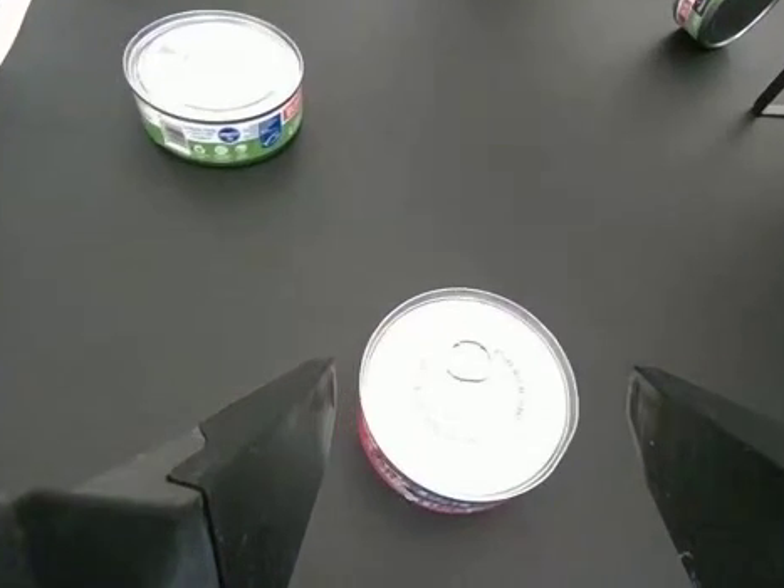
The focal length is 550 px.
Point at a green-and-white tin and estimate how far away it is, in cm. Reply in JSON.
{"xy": [210, 61], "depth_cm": 27.4}
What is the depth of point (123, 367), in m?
0.220
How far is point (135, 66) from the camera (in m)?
0.262
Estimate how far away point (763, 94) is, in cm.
39.5
